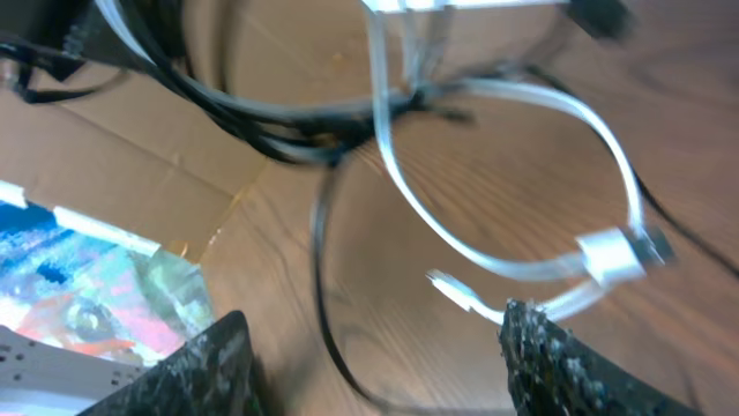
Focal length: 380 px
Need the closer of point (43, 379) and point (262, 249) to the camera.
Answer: Point (43, 379)
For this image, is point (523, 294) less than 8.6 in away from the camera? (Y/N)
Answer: N
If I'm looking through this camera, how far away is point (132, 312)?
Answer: 39.5 in
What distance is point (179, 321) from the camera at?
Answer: 42.5 in
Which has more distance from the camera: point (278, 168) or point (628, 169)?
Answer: Point (278, 168)
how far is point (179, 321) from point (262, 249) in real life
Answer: 19.3 in
